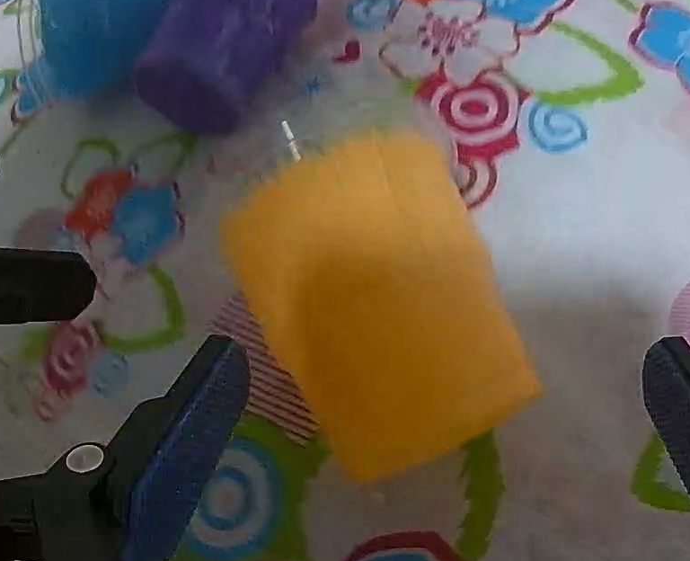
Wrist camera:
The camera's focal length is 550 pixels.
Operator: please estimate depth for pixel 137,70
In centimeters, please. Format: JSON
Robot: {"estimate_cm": 20.6}
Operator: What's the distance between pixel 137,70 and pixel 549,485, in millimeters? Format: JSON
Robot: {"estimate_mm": 211}
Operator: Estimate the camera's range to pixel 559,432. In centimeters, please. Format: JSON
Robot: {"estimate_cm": 14.7}
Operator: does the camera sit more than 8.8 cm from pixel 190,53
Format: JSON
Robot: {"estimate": true}
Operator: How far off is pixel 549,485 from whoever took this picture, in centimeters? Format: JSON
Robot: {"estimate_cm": 14.0}
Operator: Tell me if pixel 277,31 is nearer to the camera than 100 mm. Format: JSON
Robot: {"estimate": false}
